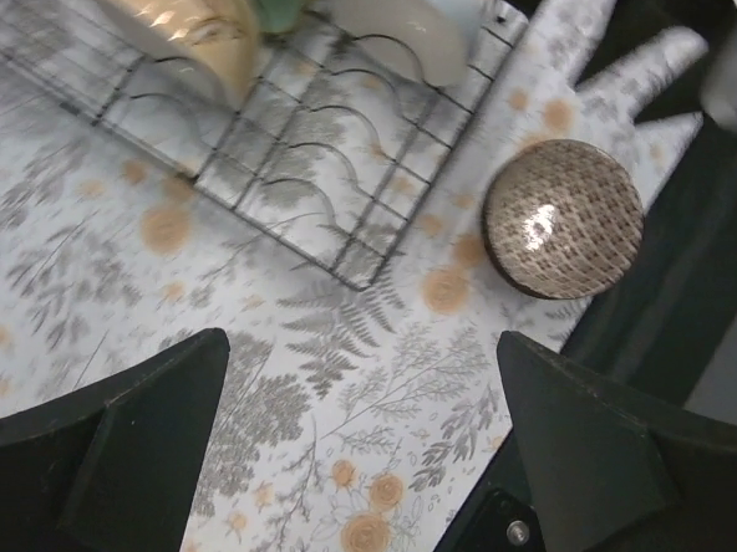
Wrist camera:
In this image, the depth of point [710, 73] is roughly eight inches.
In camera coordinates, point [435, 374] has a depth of sixteen inches.
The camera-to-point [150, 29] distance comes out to twelve inches.
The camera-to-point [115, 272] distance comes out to sixteen inches.
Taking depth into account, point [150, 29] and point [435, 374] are thirteen inches apart.
